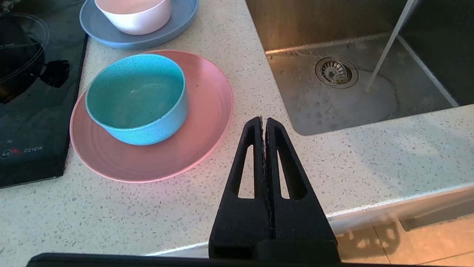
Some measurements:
1. Does the teal bowl located at (137,103) measure less than 5cm from side to side?
no
2. Can you tell how far the blue-grey plate located at (101,30) is from the camera?
39.4cm
